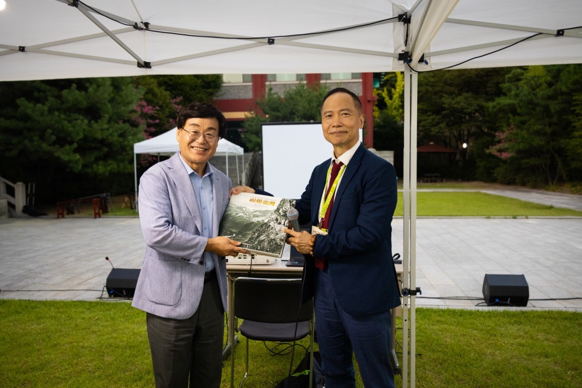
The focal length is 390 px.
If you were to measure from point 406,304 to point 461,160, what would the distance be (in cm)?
3380

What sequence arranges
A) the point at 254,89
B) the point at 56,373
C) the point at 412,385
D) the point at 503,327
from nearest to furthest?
the point at 412,385 < the point at 56,373 < the point at 503,327 < the point at 254,89

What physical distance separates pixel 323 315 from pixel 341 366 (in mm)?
338

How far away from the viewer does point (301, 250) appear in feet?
7.07

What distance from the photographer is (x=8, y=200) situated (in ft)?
47.1

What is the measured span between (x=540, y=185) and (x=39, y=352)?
28342 mm

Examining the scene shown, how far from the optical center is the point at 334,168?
2314mm

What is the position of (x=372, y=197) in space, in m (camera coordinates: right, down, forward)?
(0.43, 0.02, 2.05)

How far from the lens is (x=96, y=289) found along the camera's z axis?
5898 millimetres

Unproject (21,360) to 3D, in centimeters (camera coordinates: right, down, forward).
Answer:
(-260, 160, 376)

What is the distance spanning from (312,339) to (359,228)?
132 cm

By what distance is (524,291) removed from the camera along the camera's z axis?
16.4 feet

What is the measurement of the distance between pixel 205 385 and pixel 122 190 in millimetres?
21253

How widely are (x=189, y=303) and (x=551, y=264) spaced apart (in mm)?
7266

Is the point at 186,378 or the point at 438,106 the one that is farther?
the point at 438,106

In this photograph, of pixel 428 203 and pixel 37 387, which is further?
pixel 428 203

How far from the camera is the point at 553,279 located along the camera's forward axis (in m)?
6.15

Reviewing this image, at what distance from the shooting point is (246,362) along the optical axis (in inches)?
136

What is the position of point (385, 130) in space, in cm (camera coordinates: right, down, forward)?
(832, -555, 3422)

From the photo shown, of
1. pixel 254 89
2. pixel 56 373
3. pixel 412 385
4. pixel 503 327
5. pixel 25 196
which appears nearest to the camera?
pixel 412 385

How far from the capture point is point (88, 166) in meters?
15.5

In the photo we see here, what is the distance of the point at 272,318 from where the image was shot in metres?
3.07

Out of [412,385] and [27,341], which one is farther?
[27,341]
